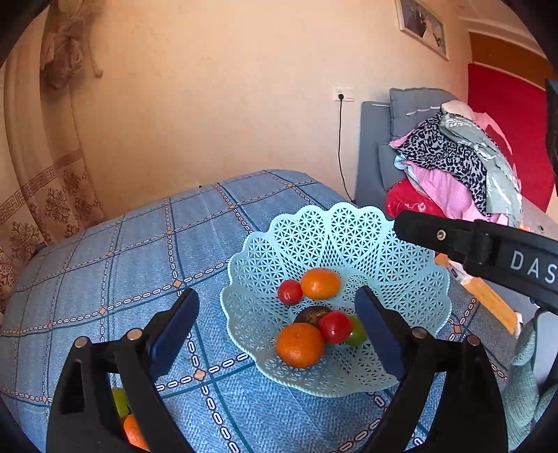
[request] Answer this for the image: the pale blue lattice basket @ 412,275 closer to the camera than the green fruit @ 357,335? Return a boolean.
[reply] False
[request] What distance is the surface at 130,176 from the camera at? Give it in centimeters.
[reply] 89.4 centimeters.
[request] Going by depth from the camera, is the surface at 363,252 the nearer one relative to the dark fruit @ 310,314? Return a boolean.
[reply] False
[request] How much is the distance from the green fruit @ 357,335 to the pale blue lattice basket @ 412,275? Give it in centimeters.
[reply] 9.4 centimeters.
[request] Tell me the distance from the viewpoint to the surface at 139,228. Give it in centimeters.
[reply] 36.8 centimeters.
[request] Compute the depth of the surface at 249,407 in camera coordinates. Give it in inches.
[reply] 5.5 inches.
